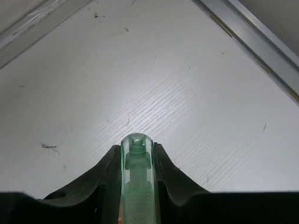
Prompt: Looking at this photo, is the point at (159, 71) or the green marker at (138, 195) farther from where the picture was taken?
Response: The point at (159, 71)

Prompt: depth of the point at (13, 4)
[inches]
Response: 11.7 inches

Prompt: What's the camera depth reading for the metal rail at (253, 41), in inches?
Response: 12.7 inches

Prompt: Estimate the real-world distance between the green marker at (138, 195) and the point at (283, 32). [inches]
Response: 12.1 inches

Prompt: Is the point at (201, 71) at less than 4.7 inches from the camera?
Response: No

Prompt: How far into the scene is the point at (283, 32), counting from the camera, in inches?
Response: 12.6 inches

